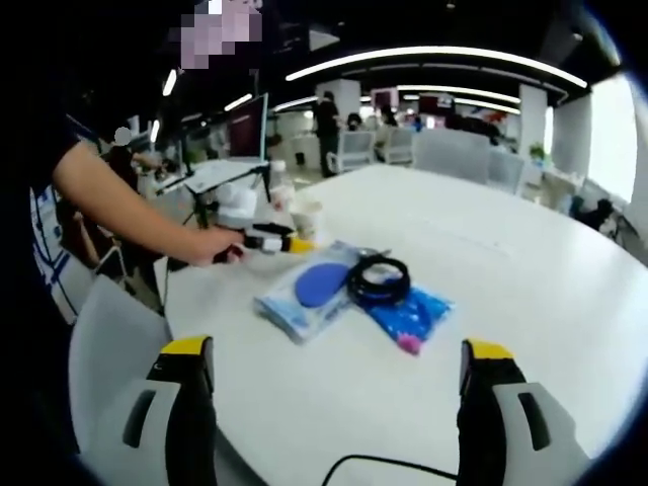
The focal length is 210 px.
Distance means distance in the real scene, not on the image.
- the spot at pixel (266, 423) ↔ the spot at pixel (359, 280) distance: 24 cm.
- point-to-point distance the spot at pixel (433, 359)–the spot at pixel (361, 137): 272 cm.
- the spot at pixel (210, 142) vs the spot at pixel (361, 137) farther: The spot at pixel (210, 142).
